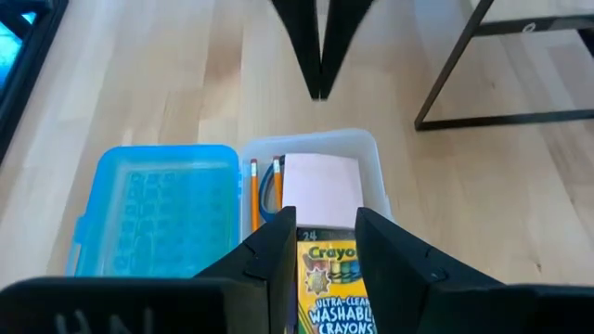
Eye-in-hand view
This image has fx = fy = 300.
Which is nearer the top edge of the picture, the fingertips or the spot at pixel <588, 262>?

The fingertips

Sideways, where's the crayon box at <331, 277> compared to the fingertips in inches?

Right 0.6in

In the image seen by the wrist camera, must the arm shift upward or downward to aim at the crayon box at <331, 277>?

Down

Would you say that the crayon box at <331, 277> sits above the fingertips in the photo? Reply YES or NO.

NO

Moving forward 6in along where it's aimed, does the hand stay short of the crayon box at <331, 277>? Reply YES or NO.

NO

